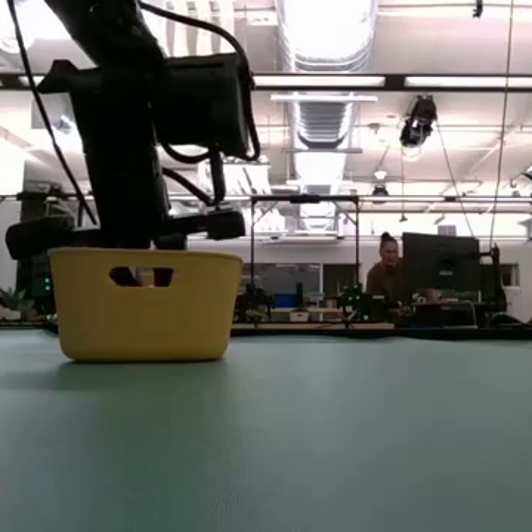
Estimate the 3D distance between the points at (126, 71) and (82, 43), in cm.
4.3
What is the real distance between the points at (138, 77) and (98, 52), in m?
0.05
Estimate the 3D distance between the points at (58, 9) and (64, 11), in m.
0.005
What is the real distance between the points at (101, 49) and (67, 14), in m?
0.04
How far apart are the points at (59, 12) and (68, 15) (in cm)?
0.7
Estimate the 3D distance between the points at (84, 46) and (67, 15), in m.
0.03
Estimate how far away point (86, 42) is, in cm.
35.7
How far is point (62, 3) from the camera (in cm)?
36.0
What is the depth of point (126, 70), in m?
0.40
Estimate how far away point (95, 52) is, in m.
0.37
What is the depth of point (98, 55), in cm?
37.0
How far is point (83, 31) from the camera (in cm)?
35.7
